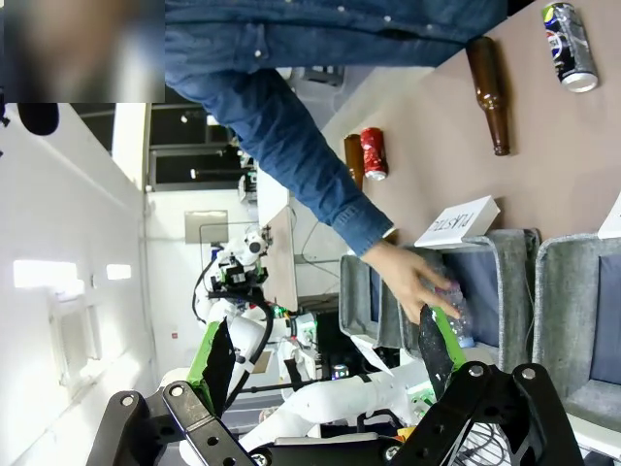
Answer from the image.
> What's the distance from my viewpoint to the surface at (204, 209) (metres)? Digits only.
4.847
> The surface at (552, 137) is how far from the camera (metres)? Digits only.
0.374
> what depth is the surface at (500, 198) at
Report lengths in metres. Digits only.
0.483
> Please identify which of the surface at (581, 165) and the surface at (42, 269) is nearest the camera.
surface at (581, 165)
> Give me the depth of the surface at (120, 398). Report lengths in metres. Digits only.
0.088
